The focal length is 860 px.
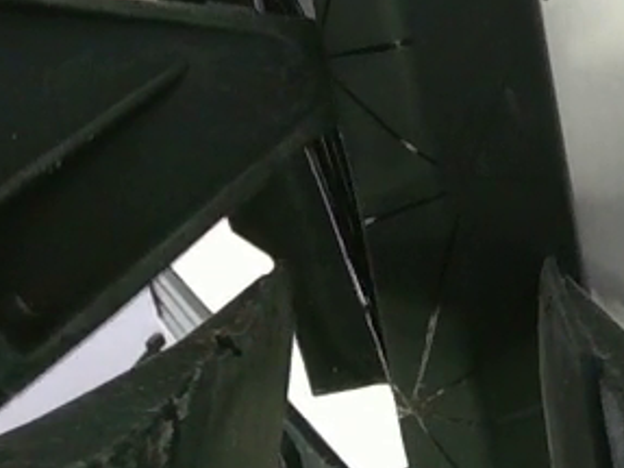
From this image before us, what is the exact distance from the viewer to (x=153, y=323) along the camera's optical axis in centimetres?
84.7

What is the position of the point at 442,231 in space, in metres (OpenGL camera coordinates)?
(0.022, 0.000, -0.144)

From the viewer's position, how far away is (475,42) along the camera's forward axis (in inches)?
5.30

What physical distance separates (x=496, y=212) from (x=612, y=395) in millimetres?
61

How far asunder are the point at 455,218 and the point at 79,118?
0.209 ft

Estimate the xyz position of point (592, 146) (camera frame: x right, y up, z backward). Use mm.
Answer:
(46, 14, -136)

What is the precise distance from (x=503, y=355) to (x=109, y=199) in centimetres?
7.3

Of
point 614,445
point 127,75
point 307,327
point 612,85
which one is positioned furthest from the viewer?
point 307,327

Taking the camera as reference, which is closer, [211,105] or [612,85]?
[612,85]

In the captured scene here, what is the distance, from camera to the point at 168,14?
14.7 cm

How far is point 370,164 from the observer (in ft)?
0.48

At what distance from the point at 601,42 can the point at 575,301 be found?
0.131 feet

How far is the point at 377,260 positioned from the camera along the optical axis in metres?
0.15

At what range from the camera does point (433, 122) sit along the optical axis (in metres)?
0.14

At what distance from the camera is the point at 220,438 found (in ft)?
0.34

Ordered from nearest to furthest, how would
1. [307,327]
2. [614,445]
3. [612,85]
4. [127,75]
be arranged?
[614,445] → [612,85] → [127,75] → [307,327]

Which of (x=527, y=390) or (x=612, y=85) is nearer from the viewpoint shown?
(x=612, y=85)

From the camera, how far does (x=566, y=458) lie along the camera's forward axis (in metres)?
0.11

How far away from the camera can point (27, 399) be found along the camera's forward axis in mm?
830

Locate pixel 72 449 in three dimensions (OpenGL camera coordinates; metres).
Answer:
(-0.021, -0.019, -0.082)

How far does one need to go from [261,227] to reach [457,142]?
0.263ft

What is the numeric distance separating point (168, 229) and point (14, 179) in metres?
0.02
